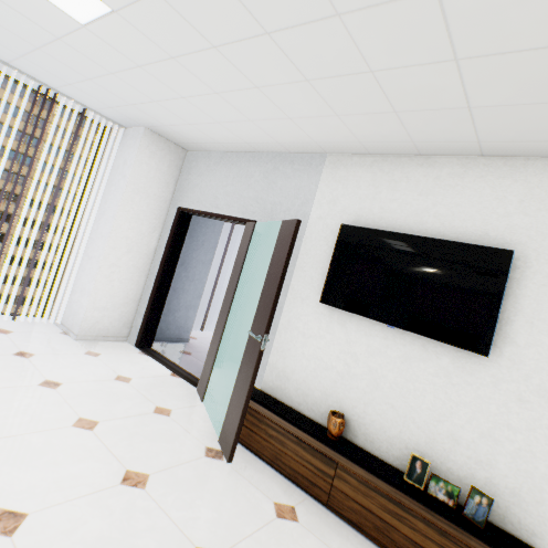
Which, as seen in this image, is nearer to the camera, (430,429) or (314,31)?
(314,31)

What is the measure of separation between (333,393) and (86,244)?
3.93 metres

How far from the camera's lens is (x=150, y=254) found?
17.3 ft

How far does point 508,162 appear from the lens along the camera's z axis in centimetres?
281

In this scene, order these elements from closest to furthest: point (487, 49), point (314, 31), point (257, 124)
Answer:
point (487, 49), point (314, 31), point (257, 124)

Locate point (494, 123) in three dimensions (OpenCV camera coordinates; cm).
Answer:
(153, -106, 240)

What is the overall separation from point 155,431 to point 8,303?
74.6 m

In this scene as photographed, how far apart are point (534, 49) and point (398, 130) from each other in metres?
1.22

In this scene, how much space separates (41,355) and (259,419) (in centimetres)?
254

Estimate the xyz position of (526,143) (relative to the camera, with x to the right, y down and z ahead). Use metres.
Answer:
(1.84, -0.97, 2.54)

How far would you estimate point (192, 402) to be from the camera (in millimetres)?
3908

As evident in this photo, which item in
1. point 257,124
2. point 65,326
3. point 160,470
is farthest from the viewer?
point 65,326

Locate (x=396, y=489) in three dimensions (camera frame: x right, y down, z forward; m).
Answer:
(0.86, 1.51, 2.65)

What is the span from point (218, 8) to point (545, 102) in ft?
6.66

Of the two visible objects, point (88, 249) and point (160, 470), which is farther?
point (88, 249)

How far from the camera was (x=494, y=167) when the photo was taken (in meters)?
2.86

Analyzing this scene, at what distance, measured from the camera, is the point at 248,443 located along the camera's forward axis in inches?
129

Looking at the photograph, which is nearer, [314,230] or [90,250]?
[314,230]

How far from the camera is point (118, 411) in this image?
128 inches

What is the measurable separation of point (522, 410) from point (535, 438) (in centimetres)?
17

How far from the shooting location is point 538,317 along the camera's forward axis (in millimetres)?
2573

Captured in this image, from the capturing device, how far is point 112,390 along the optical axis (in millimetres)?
3613

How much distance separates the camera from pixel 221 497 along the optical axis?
256cm
